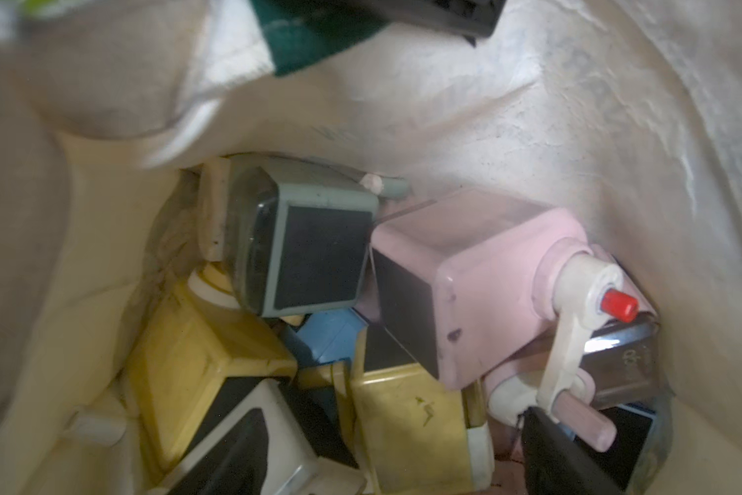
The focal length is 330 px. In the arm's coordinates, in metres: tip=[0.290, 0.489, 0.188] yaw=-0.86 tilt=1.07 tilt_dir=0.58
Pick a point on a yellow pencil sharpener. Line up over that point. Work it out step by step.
Yellow pencil sharpener: at (409, 426)
Going straight down, the gripper lands at: (352, 449)
Offset right in the image ≈ 0.023 m
Offset up in the image ≈ 0.009 m
Image right, in the arm's axes = (cos(yaw), sin(yaw)) = (cos(-0.86), sin(-0.86)) = (0.652, -0.758)
Image up, in the arm's axes = (-sin(yaw), cos(yaw)) = (0.758, 0.652)
Move = offset right * image right + offset up * image up = 0.023 * (0.652, -0.758) + 0.009 * (0.758, 0.652) = (0.022, -0.012) m
New position = tip + move = (0.290, 0.489) + (0.022, -0.012) = (0.312, 0.477) m
Distance to move = sqrt(0.022^2 + (-0.012)^2) = 0.025 m
Lined up before the move (within 0.02 m)? 0.025 >= 0.02, so no
